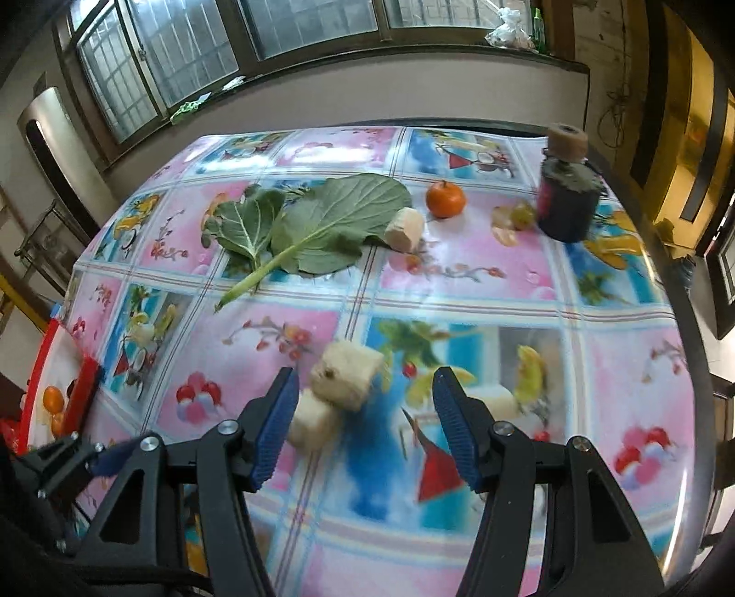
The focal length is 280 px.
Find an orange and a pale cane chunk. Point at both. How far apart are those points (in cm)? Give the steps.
Orange: pixel (445, 198), depth ≈ 20.8 cm
Pale cane chunk: pixel (345, 369), depth ≈ 12.4 cm
Offset across the image ≈ 13.4 cm
Depth offset = 20.8 − 12.4 = 8.4 cm
Total distance = √(offset across the image² + depth offset²) = √(13.4² + 8.4²) = 15.8 cm
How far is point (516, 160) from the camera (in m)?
0.257
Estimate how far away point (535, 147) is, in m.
0.272
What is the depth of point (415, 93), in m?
0.789
